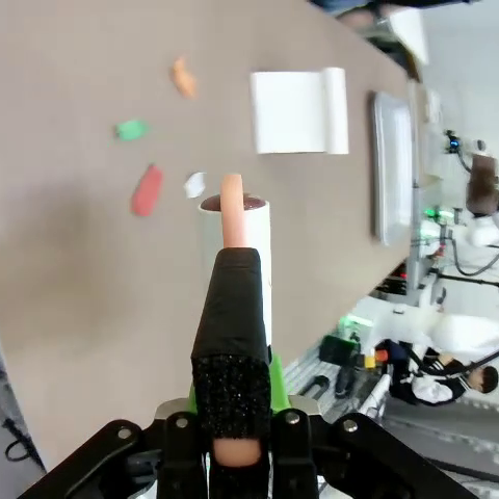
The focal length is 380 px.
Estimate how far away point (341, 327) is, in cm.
108.3
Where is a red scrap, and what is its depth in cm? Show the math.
Location: (147, 191)
Opposite edges: (137, 215), (156, 168)
Size in the image = sqrt((156 - 137)^2 + (215 - 168)^2) = 51 px
True size: about 4.9 cm
Depth = focal length * true size / size in the image = 380 * 4.9 / 51 = 36.5 cm
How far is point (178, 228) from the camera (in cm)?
37.6
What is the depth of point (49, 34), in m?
0.245
